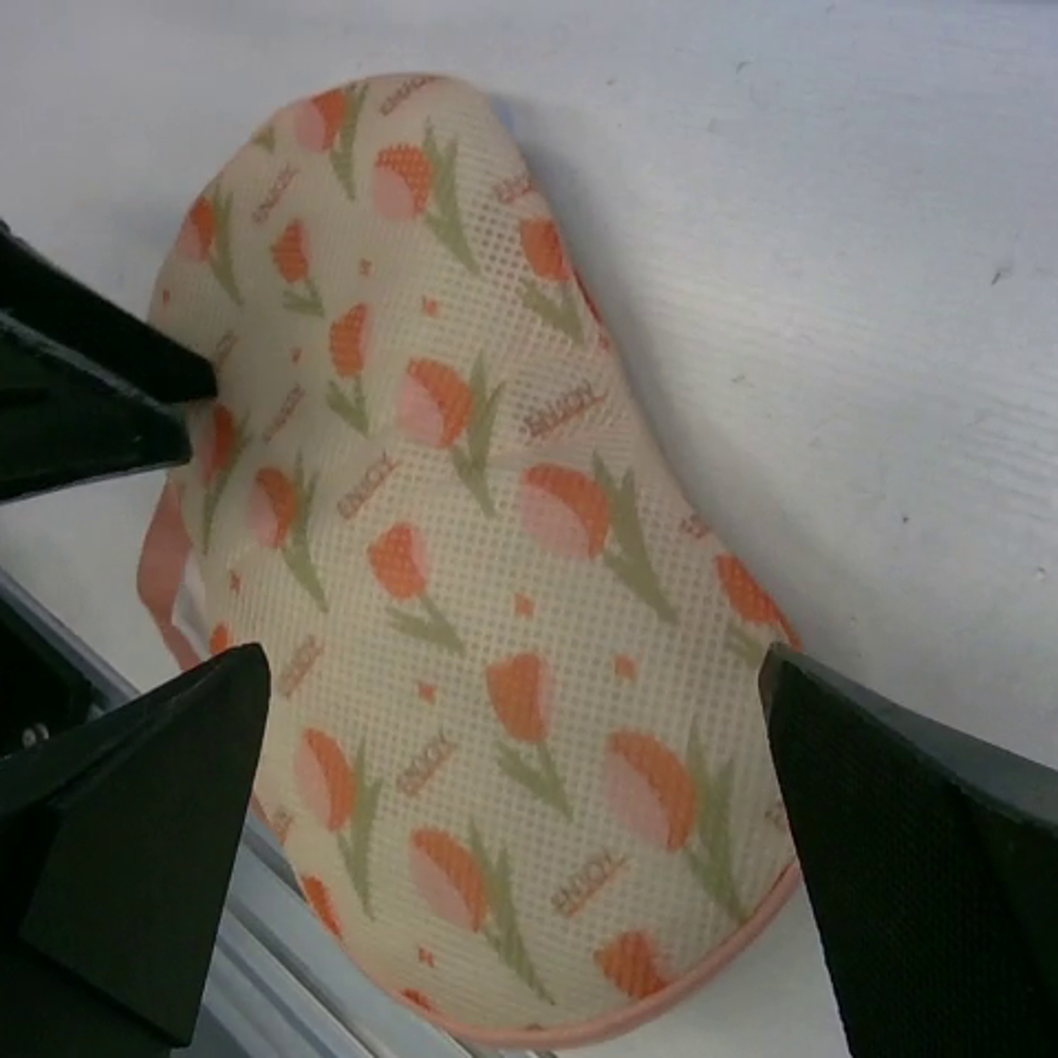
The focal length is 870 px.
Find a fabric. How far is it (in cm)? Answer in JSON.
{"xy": [521, 803], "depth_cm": 22.7}
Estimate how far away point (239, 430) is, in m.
0.29
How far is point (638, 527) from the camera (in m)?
0.22
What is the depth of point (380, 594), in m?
0.25
